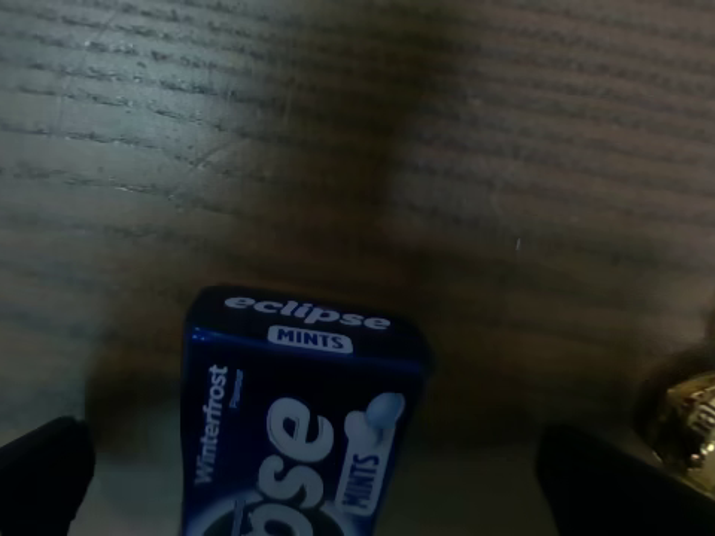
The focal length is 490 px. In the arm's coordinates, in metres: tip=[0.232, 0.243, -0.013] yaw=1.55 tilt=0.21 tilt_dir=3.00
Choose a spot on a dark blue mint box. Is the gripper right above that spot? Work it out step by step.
Dark blue mint box: at (292, 432)
Spot straight below the gripper: (322, 422)
Gap right in the picture ≈ -0.005 m
Gap up in the picture ≈ 0.011 m (measured in the arm's xy plane; from this camera angle, the point appears below the landing spot)
Picture right, in the arm's axes = (cos(yaw), sin(yaw)) = (cos(1.55), sin(1.55)) = (0.021, 1.000)
Picture up, in the arm's axes = (-sin(yaw), cos(yaw)) = (-1.000, 0.021)
Move = gap right × picture right + gap up × picture up = -0.005 × (0.021, 1.000) + 0.011 × (-1.000, 0.021) = (-0.011, -0.005) m
Target = tip + move = (0.232, 0.243) + (-0.011, -0.005) = (0.221, 0.238) m
Distance to move = √((-0.011)² + (-0.005)²) = 0.012 m
Lined up (within 0.02 m)? 0.012 < 0.02, so yes
